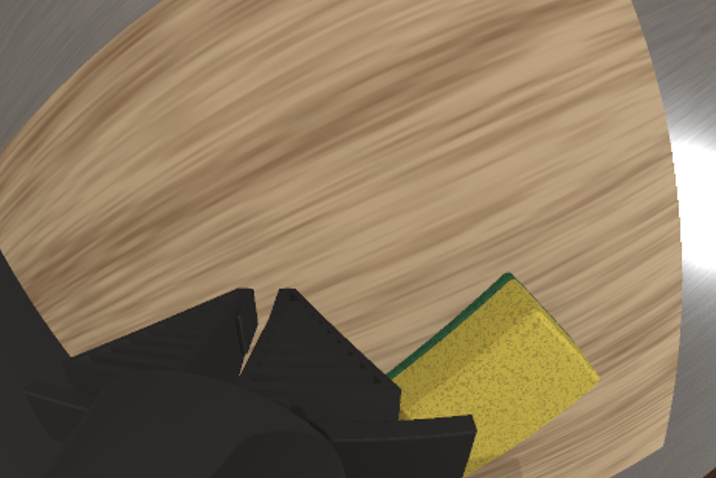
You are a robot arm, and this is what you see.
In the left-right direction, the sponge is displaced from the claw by 9 centimetres right.
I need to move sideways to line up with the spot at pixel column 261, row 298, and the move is 1 centimetre left.
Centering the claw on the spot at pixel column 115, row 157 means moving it 7 centimetres left and 6 centimetres up.
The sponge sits 14 centimetres from the camera.
